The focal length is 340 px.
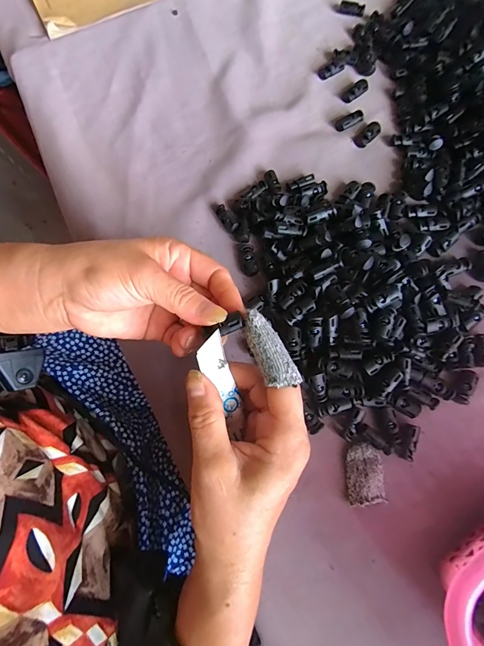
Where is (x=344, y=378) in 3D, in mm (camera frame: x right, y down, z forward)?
(81, 44, 269)

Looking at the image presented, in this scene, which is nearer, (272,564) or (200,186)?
(272,564)

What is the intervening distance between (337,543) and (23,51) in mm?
576

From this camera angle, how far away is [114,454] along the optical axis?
0.341 meters

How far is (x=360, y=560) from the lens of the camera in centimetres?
25.3

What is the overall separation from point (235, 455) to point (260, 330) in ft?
0.246

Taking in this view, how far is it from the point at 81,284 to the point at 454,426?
11.70 inches

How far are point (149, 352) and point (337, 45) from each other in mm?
388

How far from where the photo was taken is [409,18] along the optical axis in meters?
0.357

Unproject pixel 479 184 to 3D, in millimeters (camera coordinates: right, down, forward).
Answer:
(218, -128, 314)

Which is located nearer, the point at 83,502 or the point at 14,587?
the point at 14,587

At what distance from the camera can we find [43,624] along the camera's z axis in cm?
17.7

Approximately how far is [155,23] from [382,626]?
0.610 meters

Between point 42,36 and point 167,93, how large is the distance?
7.19 inches

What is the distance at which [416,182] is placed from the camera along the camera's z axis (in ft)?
1.021

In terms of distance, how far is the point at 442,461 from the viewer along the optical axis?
26.9cm

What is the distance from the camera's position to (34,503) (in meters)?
0.212

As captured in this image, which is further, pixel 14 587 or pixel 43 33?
pixel 43 33

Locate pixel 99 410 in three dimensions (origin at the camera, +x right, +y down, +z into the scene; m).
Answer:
(-0.149, 0.092, 0.356)

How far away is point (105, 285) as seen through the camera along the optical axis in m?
0.208

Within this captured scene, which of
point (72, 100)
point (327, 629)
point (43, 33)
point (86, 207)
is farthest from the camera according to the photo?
point (43, 33)

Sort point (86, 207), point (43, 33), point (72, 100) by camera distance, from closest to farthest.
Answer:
point (86, 207), point (72, 100), point (43, 33)

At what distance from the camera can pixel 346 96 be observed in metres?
0.353
